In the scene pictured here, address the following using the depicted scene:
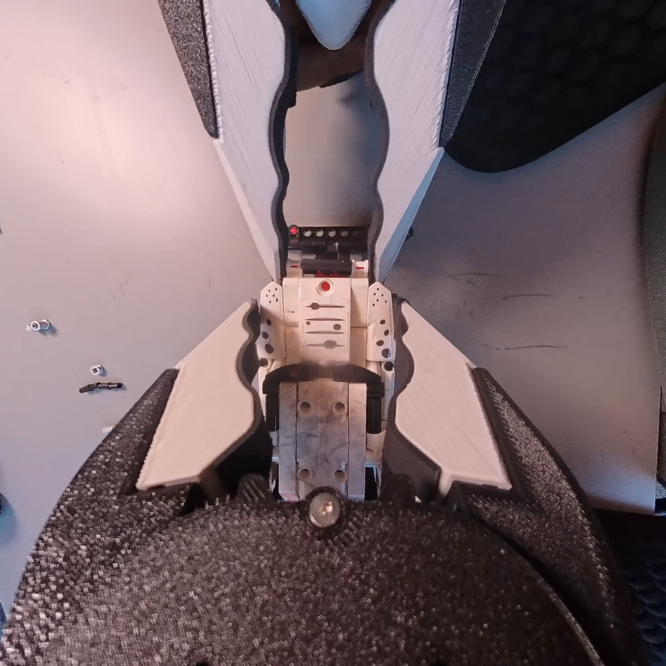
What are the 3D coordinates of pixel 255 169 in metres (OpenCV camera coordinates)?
(-0.029, -0.062, 0.106)

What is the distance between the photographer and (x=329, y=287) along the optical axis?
0.132 m

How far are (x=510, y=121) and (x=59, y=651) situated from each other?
0.250 metres

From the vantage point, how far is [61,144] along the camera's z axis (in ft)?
0.633

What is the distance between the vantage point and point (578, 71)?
154mm

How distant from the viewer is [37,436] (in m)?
0.233

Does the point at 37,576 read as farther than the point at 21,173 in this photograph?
No

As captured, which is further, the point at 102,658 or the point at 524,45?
the point at 524,45

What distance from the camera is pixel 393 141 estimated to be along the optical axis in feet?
0.323

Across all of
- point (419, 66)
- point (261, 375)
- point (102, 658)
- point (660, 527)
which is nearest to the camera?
point (102, 658)

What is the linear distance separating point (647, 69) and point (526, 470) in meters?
0.236

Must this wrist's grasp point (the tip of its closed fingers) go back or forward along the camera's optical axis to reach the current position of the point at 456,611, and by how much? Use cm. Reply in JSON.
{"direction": "back", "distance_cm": 11.2}

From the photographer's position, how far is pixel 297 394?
0.426 feet

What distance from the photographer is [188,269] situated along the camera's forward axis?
0.204 meters

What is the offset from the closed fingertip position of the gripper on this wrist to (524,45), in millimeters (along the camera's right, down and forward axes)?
(105, -143, 1)

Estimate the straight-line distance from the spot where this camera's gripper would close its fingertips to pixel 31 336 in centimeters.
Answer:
24.6

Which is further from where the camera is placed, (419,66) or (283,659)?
(419,66)

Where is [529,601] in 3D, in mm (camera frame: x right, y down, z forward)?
(29, 40, 42)

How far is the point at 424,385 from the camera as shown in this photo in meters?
0.085

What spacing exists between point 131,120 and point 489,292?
272mm

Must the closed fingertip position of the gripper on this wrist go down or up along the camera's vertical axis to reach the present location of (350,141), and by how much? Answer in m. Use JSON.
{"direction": "up", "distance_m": 0.112}

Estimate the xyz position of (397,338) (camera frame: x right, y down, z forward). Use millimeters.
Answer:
(29, 2, 126)

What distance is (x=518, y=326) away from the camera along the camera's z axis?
0.655 ft

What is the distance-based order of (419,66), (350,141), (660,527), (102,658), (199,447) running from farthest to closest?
1. (660,527)
2. (350,141)
3. (419,66)
4. (199,447)
5. (102,658)

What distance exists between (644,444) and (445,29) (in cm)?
29.2

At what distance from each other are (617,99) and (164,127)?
277 millimetres

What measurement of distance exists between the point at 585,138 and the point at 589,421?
194 mm
